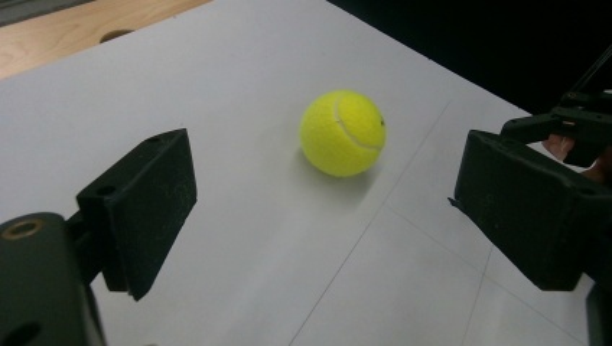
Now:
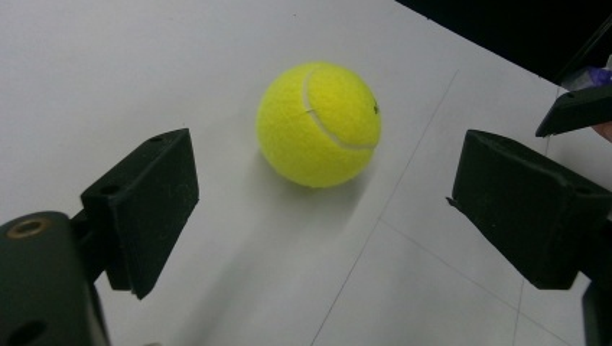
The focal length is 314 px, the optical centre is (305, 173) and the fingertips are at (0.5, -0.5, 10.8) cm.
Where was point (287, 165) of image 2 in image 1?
[321, 157]
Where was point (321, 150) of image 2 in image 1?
[344, 147]
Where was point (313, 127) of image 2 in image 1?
[340, 132]
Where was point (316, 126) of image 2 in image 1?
[342, 131]
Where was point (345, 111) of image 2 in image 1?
[362, 122]
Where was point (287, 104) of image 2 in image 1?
[323, 116]
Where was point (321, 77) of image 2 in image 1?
[346, 99]
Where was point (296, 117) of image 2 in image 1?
[329, 125]
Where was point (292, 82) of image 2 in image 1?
[327, 102]
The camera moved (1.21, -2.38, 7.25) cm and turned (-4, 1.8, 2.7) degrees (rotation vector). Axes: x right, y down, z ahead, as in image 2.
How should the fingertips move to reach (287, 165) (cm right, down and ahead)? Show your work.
Same point in image 1: (321, 157)
Lens distortion: small
Without the rotation = (321, 157) rotated by (4, -1.8, -2.7) degrees = (310, 134)
Disparity in y = 134 - 165 = -31 px
Pixels from centre = 134 - 173 = -39 px
Depth = (focal length × move down - pixels from centre × move ahead) / disparity = (314 × (-2.38) - (-39) × 7.25) / (-31) = (-747.32 - (-282.75)) / (-31) = -464.57 / (-31) = 15.0 cm
Right of the camera = (x - centre x) × depth / focal length = (287 - 305) × 15.0 / 314 = -0.9 cm
Down from the camera = (y - centre y) × depth / focal length = (165 - 173) × 15.0 / 314 = -0.4 cm
From the fingertips = (right, down, depth) - fingertips = (-0.9, -0.4, 15.0) - (0.5, -0.5, 10.8) = (-1.4, 0.1, 4.2) cm
Would closing now pinch that exact spot? no
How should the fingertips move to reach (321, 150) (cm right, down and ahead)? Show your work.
Same point in image 1: (344, 147)
Lens distortion: small
Without the rotation = (344, 147) rotated by (4, -1.8, -2.7) degrees = (333, 123)
Disparity in y = 123 - 150 = -27 px
Pixels from centre = 123 - 173 = -50 px
Depth = (focal length × move down - pixels from centre × move ahead) / disparity = (314 × (-2.38) - (-50) × 7.25) / (-27) = (-747.32 - (-362.5)) / (-27) = -384.82 / (-27) = 14.3 cm
Right of the camera = (x - centre x) × depth / focal length = (321 - 305) × 14.3 / 314 = 0.7 cm
Down from the camera = (y - centre y) × depth / focal length = (150 - 173) × 14.3 / 314 = -1.0 cm
From the fingertips = (right, down, depth) - fingertips = (0.7, -1.0, 14.3) - (0.5, -0.5, 10.8) = (0.2, -0.5, 3.5) cm
Would closing now pinch that exact spot? no
